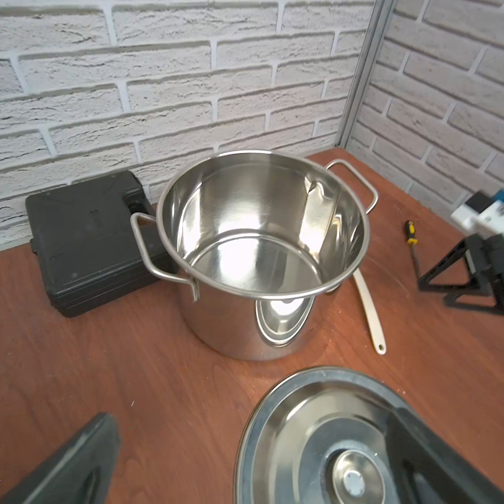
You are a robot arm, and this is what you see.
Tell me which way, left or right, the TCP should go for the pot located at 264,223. Right, as far as I can tell.
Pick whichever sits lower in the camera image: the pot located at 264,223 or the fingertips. The fingertips are lower in the camera image.
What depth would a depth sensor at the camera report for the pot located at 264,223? Roughly 51.0 cm.
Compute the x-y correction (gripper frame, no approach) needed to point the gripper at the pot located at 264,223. The gripper should go 1.9 cm to the right and 8.8 cm down.
